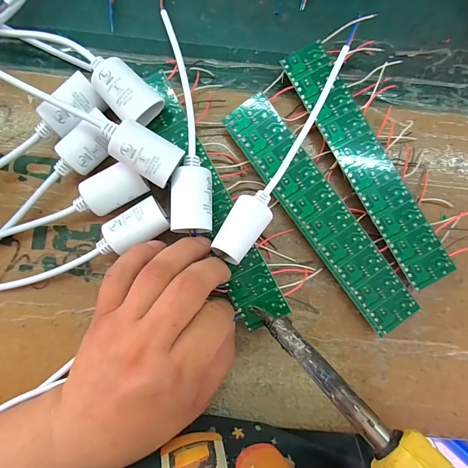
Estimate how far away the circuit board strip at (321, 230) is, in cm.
24.5
